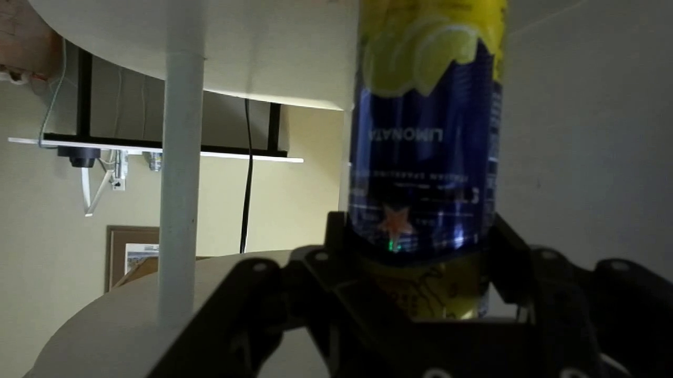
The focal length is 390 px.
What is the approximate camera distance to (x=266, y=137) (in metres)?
2.13

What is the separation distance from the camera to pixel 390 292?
0.14 m

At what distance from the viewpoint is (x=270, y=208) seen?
2353 millimetres

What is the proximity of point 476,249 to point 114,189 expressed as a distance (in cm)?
261.4

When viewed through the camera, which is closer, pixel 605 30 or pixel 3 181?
pixel 605 30

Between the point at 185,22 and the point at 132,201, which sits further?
the point at 132,201

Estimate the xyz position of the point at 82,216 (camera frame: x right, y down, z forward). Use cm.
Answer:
(-152.0, 15.1, 228.2)

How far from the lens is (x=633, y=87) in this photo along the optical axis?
0.15 metres

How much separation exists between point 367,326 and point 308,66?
304 mm

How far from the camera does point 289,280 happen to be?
11.8cm

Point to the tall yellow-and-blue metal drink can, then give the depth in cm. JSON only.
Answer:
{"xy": [426, 132], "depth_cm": 13.1}

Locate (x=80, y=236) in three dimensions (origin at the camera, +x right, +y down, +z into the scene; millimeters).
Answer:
(-1541, 274, 2295)

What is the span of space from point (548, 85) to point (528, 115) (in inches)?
0.73

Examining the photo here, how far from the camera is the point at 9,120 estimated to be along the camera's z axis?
2042 millimetres

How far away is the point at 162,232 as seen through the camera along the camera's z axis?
1.124 feet

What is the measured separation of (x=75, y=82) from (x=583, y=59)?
2.47 meters

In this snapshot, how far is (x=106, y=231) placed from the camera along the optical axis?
2357 mm

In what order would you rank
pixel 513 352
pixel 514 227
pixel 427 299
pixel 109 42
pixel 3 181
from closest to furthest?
pixel 513 352 → pixel 427 299 → pixel 514 227 → pixel 109 42 → pixel 3 181
